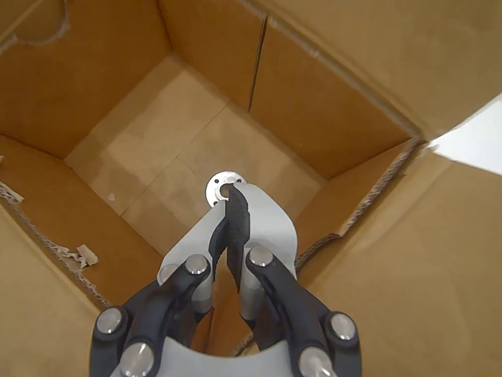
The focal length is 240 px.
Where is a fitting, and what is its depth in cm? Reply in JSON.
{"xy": [221, 186], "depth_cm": 30.7}
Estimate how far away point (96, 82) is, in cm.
27.4
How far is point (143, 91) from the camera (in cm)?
32.9
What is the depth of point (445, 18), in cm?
11.5
